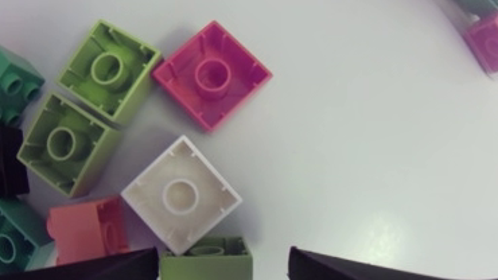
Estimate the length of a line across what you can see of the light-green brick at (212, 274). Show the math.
Physical size ≈ 3.2 cm
Opposite edges: (160, 274), (252, 274)
Apparent size = 252 - 160 = 92 px
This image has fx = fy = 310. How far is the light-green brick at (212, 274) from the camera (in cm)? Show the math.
Depth = focal length * physical size / apparent size = 310 * 3.2 / 92 = 10.8 cm
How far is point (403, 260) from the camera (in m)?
0.135
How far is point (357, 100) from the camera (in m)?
0.132
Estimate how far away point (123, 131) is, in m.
0.127
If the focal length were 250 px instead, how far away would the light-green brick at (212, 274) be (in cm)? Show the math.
Depth = focal length * physical size / apparent size = 250 * 3.2 / 92 = 8.7 cm
